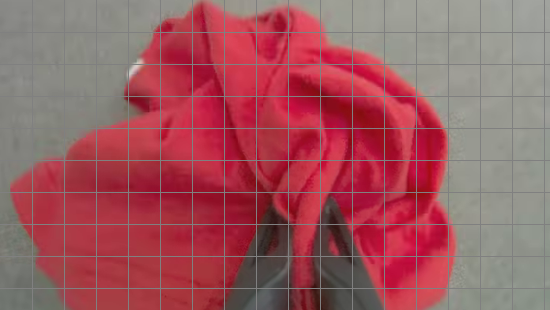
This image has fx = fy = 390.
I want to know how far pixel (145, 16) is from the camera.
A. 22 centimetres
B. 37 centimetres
A
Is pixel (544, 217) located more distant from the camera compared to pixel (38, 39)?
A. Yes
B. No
A
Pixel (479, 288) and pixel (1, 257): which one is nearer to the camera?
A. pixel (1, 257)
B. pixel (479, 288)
A
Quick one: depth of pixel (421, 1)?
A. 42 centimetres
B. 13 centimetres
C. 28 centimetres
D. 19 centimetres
C
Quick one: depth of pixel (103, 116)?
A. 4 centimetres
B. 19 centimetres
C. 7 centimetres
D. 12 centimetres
B
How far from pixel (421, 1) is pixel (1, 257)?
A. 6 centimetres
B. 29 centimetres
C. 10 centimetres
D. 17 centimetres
B
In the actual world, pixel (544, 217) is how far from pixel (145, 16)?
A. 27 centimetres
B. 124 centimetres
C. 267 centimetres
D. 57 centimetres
A
